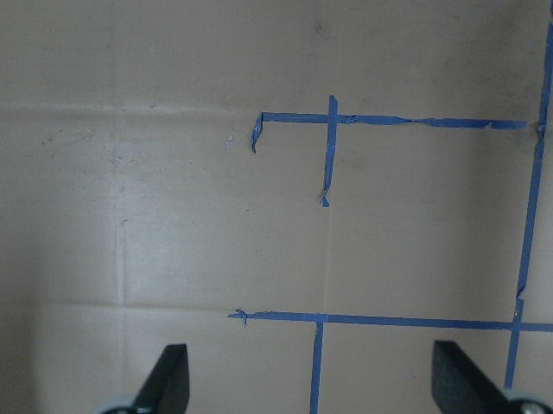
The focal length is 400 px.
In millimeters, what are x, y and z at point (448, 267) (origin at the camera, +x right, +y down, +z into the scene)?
(206, 74, 485)

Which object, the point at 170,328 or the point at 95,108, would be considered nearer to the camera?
the point at 95,108

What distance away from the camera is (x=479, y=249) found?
481mm

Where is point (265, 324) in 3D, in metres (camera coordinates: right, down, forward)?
(-0.016, 0.147, 0.501)

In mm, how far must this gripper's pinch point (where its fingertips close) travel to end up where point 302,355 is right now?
370

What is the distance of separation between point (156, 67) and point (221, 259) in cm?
23.6

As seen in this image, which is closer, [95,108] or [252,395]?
[95,108]

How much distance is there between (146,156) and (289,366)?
1.032 feet

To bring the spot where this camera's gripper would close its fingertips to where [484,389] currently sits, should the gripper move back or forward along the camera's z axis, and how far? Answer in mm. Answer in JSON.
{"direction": "back", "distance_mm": 48}

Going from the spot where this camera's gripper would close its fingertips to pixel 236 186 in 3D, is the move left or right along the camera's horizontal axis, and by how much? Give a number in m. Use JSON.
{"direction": "left", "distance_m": 0.062}

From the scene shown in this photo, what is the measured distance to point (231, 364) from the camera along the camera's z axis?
20.07 inches

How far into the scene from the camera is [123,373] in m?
0.52

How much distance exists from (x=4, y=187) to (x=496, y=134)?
58.4cm

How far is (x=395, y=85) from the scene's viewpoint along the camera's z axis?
0.46 metres

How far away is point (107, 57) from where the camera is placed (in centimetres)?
45.8

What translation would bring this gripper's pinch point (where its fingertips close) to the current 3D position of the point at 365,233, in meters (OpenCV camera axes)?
(0.092, -0.026, 0.321)

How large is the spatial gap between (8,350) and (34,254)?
13.6cm

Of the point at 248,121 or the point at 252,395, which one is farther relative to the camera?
the point at 252,395

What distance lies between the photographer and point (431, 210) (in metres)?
0.47

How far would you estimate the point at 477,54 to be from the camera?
44.9 cm

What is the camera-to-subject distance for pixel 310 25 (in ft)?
1.47

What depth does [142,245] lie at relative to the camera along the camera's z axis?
490mm

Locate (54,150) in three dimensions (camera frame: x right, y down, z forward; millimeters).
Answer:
(-264, -67, 475)

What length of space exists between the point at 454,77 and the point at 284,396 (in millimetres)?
438

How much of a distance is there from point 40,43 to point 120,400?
44.9 cm
